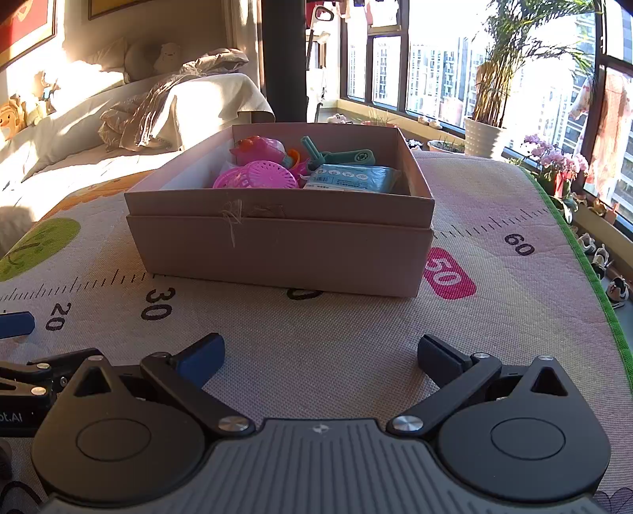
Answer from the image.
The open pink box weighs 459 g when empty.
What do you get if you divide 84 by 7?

84 divided by 7 is 12.

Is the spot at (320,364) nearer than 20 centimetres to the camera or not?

yes

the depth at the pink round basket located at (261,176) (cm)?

approx. 21.1 centimetres

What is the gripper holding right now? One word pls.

Nothing

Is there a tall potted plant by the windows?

Yes, a tall leafy plant in a white pot stands by the windows.

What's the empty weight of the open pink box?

It weighs 459 g when empty.

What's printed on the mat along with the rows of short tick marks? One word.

Numbers

